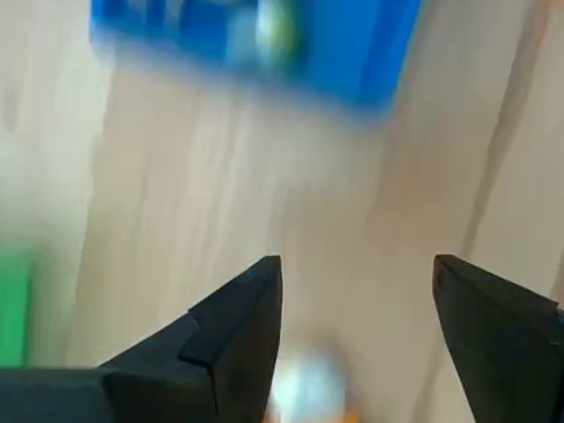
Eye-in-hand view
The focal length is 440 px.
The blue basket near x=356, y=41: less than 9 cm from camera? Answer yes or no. no
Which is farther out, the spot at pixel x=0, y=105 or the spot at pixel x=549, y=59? the spot at pixel x=0, y=105
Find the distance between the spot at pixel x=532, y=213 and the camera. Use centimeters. 19.4 cm
